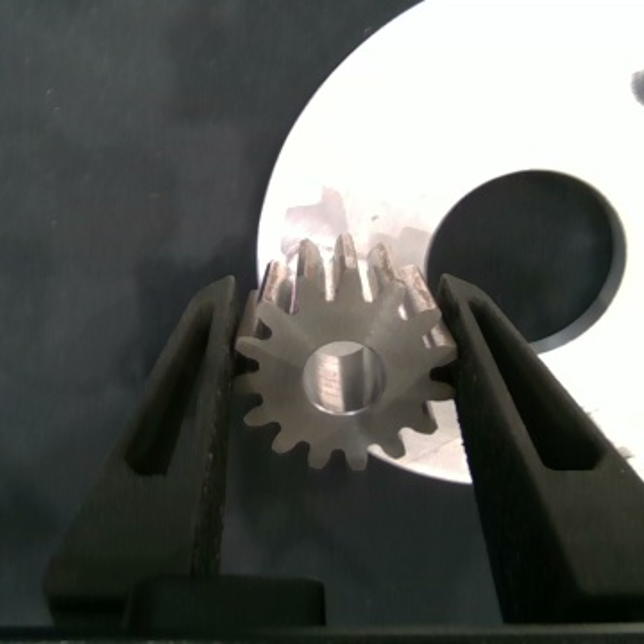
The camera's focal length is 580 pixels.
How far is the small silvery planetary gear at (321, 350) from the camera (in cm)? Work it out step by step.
Actual size ≈ 3.8 cm
Endpoints: (238, 347), (454, 356)
Size in the image = √((454 − 238)² + (356 − 347)²) = 216 px
Depth = focal length × actual size ÷ size in the image = 580 × 3.8 ÷ 216 = 10.2 cm
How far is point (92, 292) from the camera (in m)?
0.172
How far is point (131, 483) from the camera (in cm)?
7.4
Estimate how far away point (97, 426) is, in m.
0.191
